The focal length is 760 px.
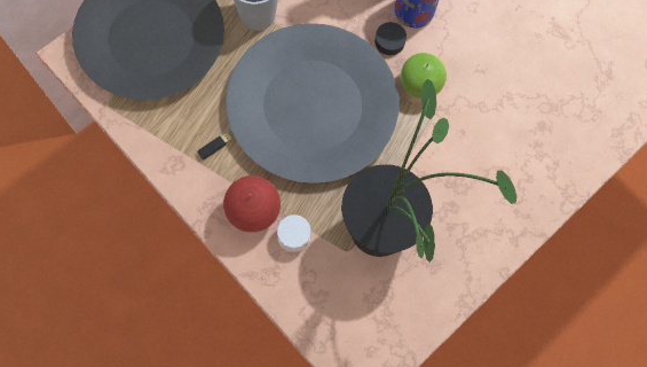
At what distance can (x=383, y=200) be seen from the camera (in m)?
1.02

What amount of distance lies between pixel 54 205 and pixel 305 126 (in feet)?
3.39

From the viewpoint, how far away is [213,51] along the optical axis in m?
1.18

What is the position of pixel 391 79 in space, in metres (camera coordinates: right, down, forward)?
(0.105, -0.160, 1.171)

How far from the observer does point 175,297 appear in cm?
188.9

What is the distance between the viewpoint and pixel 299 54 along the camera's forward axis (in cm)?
119.3

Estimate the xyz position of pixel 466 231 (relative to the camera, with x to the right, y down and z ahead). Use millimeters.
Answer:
(213, 71, 1123)

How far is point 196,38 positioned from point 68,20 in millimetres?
552

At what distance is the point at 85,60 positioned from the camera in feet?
3.82

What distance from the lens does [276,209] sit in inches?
42.08

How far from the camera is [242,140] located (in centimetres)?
113.4

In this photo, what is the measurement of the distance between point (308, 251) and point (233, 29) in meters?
0.38

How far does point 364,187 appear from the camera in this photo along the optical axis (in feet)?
3.35

